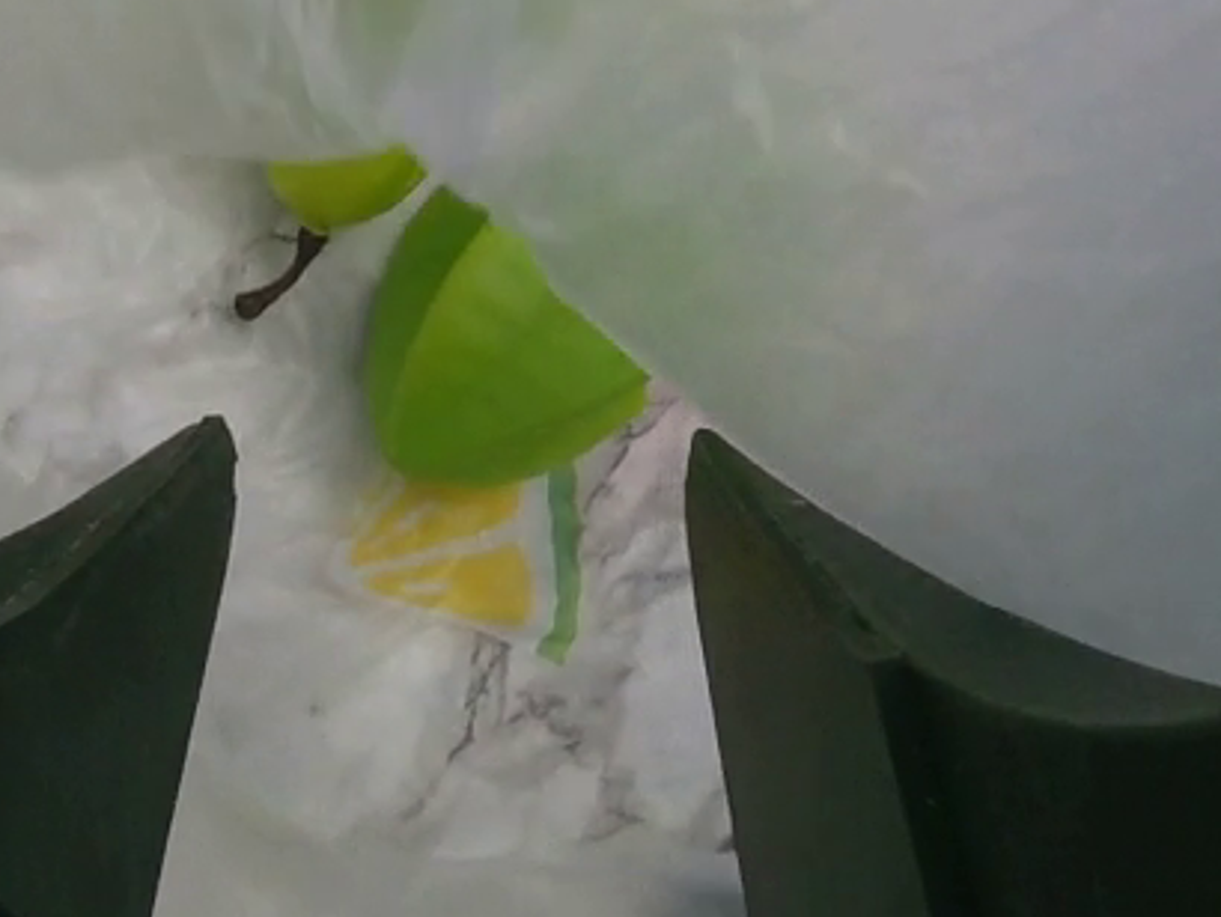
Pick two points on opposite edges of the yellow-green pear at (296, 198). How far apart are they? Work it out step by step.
Actual size ≈ 1.6 cm
Endpoints: (270, 164), (327, 236)
Apparent size = sqrt((327 - 270)^2 + (236 - 164)^2) = 92 px
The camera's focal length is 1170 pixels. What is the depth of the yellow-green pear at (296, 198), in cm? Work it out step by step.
Depth = focal length * actual size / apparent size = 1170 * 1.6 / 92 = 20.3 cm
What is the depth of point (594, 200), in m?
0.224
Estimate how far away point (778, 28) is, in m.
0.247
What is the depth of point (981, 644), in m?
0.080
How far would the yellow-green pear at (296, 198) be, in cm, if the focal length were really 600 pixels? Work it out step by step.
Depth = focal length * actual size / apparent size = 600 * 1.6 / 92 = 10.4 cm
